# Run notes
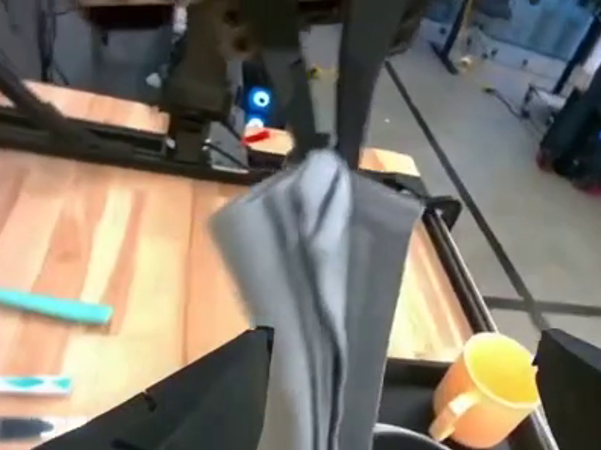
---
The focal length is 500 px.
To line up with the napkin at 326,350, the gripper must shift left.
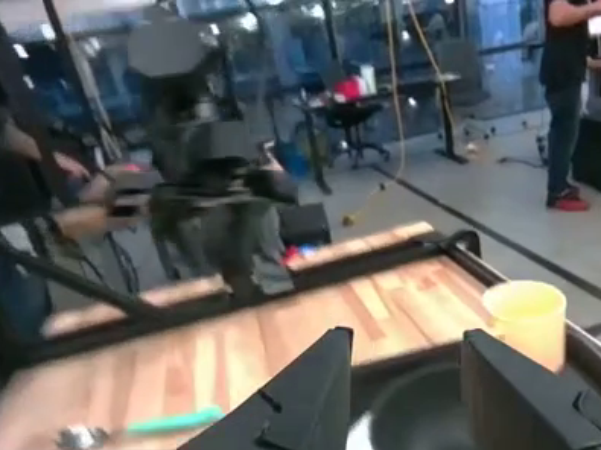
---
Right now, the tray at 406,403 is 0.37m from the gripper tips.
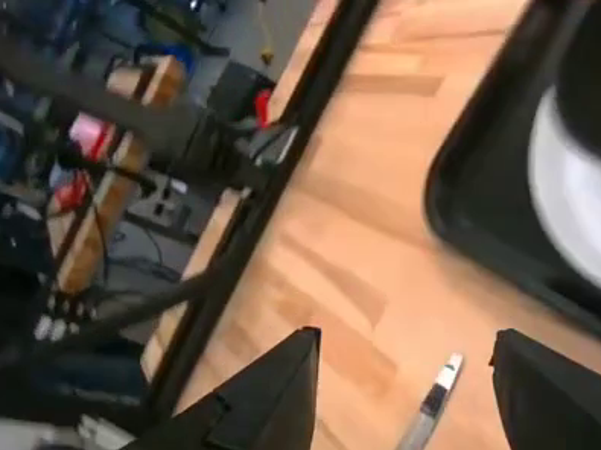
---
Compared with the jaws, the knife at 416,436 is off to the right.
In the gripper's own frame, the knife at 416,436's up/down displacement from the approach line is 0.19m down.
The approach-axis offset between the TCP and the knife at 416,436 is 0.21m.
